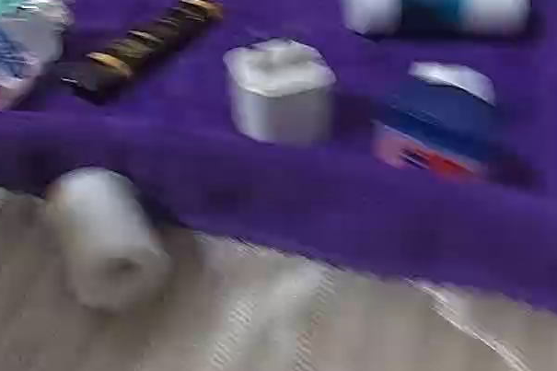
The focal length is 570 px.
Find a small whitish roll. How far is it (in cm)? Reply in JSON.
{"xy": [108, 248], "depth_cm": 15.2}
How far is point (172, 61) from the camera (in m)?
0.237
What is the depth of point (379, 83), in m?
0.214
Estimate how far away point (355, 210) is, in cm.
15.1
